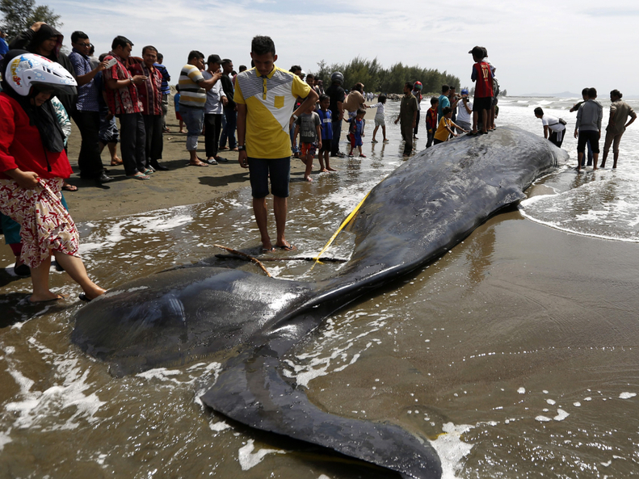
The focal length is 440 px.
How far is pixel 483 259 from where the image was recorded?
4.12 metres

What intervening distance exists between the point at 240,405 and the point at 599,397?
176cm

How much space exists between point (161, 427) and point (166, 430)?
3 cm

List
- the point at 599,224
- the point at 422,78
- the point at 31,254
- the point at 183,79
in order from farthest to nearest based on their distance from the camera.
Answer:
the point at 422,78 → the point at 183,79 → the point at 599,224 → the point at 31,254

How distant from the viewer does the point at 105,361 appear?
2427 mm

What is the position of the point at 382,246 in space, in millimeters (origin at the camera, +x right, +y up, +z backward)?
(495, -57, -3500)

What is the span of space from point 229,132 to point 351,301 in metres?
9.13

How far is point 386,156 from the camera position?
12292 mm

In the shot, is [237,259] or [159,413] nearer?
[159,413]

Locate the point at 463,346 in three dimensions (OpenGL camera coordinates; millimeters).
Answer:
(864, -646, -2685)

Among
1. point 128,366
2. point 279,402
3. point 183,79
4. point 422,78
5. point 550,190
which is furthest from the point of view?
point 422,78

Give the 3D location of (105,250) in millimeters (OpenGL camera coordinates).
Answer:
(-2234, -109, -4575)

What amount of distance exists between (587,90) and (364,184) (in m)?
5.87

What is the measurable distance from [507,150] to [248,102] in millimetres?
3821

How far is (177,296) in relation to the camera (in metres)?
2.47

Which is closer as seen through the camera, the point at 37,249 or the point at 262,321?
the point at 262,321

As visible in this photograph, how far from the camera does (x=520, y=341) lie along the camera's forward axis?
2.75m

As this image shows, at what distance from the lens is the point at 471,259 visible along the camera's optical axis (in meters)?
4.14

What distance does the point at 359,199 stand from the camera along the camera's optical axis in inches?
268

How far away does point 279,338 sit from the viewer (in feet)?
8.19

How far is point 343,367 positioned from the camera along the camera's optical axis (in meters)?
2.50

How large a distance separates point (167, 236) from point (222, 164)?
15.3 feet

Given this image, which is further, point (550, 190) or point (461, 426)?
point (550, 190)
